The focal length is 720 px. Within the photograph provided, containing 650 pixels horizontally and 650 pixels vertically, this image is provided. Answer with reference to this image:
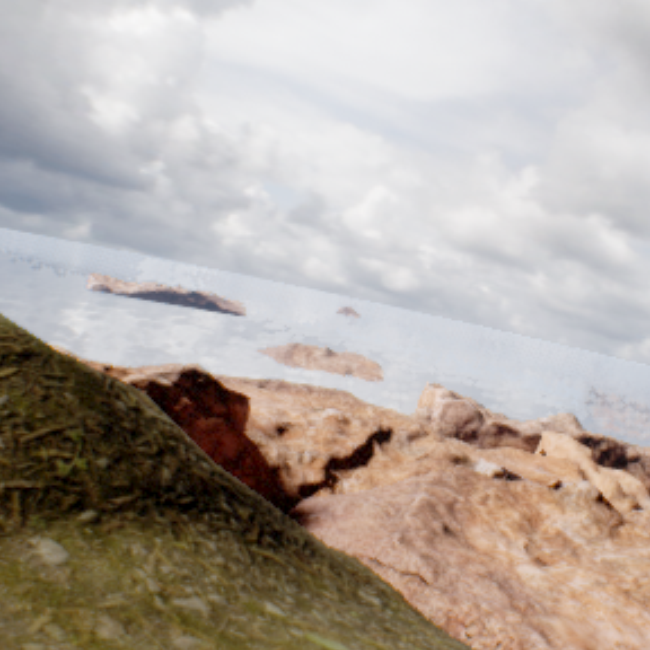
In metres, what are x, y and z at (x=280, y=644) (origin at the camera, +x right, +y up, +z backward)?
(-0.93, -8.92, -21.44)

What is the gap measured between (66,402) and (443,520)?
28.5 metres

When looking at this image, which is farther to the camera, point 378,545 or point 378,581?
point 378,545

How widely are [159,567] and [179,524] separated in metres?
2.82

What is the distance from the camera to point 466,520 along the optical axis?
49.1m

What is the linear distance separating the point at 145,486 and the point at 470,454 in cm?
4503

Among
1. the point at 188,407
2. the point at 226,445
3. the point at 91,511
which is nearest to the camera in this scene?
the point at 91,511

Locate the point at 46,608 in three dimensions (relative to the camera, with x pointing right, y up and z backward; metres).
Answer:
(-6.32, -6.76, -19.42)

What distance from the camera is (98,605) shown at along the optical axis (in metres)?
20.3

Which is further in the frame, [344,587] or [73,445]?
[344,587]

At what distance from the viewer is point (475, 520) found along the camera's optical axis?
49602 millimetres

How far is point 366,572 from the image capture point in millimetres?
37553

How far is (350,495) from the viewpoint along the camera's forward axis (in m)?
56.6

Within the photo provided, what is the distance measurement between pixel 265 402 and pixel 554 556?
36353 millimetres

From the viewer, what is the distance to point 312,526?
4962 cm

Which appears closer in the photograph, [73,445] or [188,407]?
[73,445]

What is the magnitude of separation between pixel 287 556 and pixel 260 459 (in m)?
22.7

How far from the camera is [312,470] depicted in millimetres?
60240

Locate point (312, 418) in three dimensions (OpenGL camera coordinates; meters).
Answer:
(-0.37, -9.34, -73.32)

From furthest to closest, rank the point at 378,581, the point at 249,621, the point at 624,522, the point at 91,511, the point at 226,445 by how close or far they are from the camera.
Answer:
1. the point at 624,522
2. the point at 226,445
3. the point at 378,581
4. the point at 91,511
5. the point at 249,621

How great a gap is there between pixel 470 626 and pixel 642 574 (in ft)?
59.9

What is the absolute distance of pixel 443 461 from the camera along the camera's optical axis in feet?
207

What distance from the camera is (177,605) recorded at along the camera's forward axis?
2191 cm
